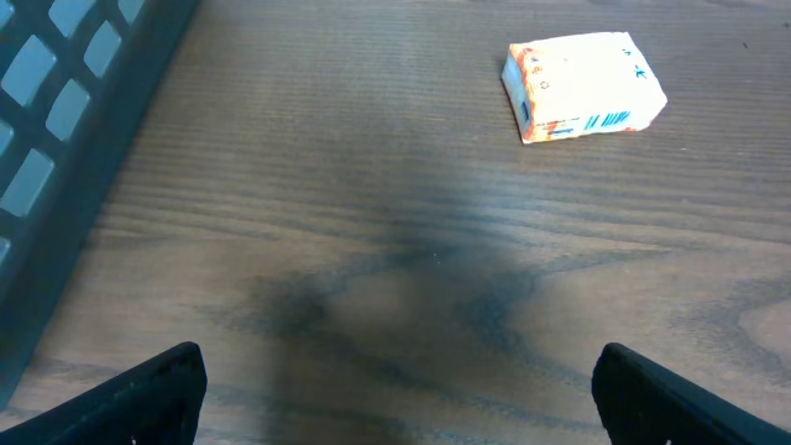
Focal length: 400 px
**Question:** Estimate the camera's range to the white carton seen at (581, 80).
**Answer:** 20.9 cm

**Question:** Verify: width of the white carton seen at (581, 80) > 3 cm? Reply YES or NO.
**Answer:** YES

